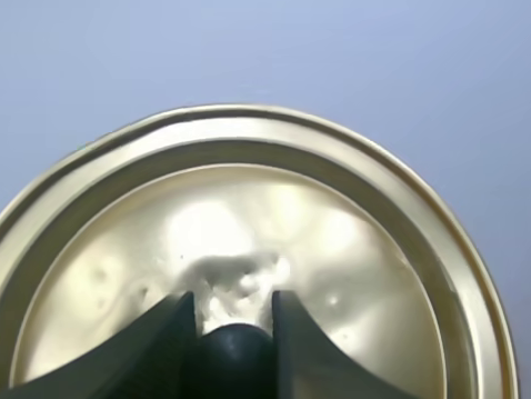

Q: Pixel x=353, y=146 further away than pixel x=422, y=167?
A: nope
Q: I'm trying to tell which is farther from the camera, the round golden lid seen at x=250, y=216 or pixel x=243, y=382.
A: the round golden lid seen at x=250, y=216
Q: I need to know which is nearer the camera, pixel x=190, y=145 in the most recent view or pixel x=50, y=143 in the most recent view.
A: pixel x=190, y=145 in the most recent view
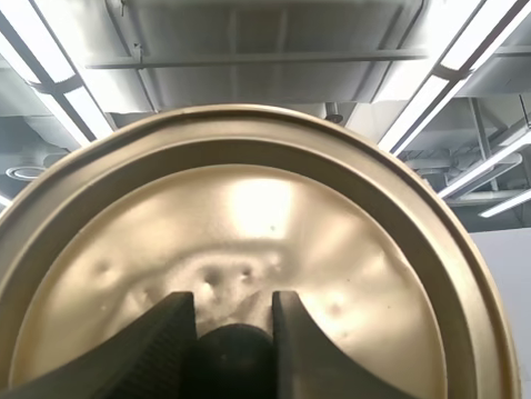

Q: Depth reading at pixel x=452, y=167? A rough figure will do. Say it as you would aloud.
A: three thousand six hundred twenty-nine millimetres
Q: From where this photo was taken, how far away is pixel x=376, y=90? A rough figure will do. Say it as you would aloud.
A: one thousand nine hundred twenty-seven millimetres
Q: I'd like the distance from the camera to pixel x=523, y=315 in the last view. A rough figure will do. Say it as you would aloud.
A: four hundred eighty-seven millimetres
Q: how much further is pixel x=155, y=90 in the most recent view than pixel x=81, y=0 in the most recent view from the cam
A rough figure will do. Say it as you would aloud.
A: four hundred millimetres
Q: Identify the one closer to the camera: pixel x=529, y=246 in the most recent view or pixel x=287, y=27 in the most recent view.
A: pixel x=529, y=246 in the most recent view
